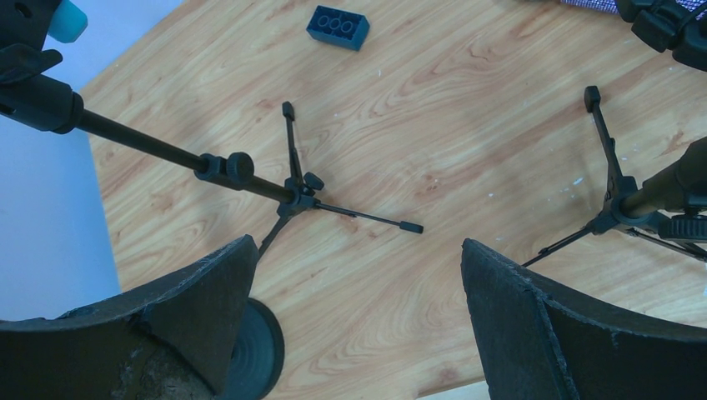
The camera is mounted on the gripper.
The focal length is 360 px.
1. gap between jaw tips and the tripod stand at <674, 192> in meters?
0.137
